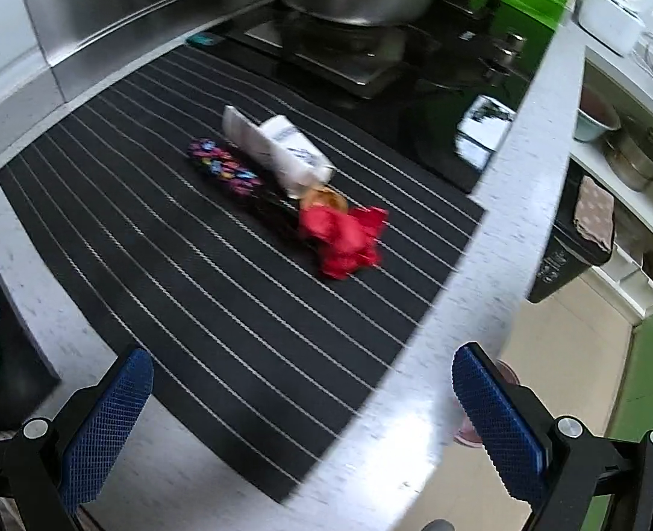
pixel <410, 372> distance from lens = 25.5 cm.
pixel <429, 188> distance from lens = 33.5 cm.
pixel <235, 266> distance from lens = 27.5 cm.
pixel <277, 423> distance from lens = 22.7 cm.
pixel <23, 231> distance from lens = 26.2 cm.
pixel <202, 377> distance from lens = 23.4 cm.
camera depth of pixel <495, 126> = 38.9 cm.
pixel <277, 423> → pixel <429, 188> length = 24.2 cm.
